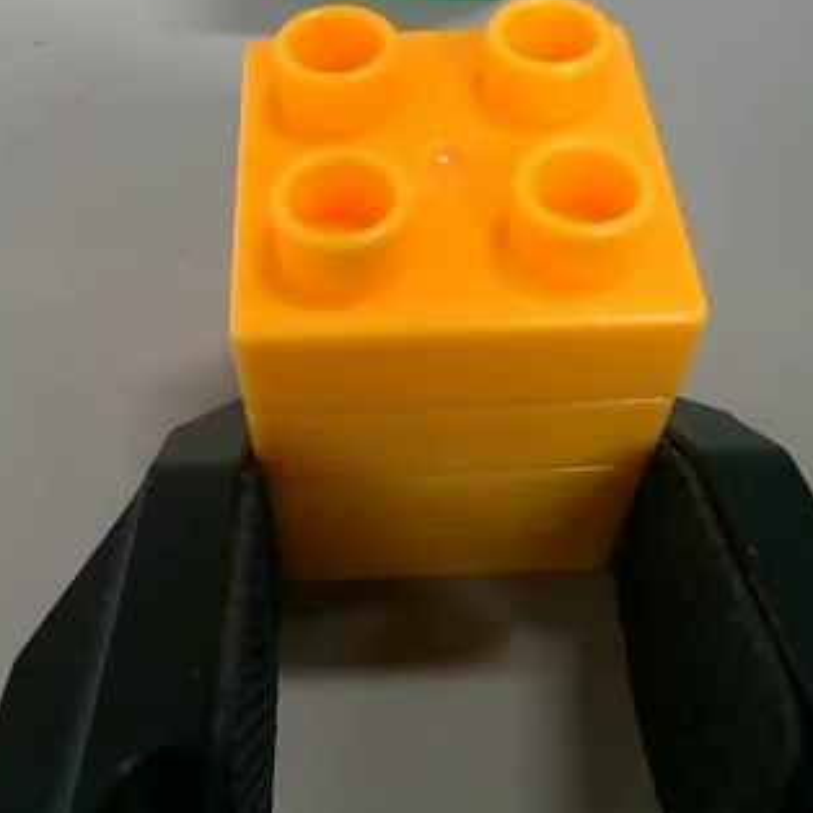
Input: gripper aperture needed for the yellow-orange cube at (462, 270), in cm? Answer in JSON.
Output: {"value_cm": 3.3}
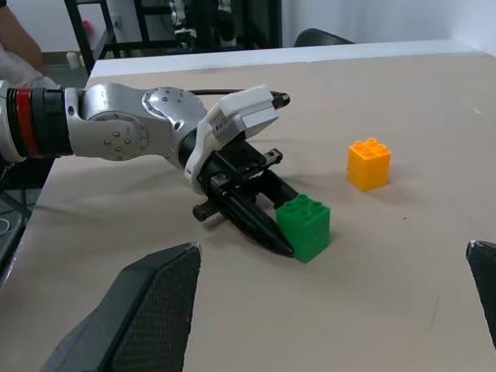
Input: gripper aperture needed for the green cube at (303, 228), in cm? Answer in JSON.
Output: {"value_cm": 3.9}
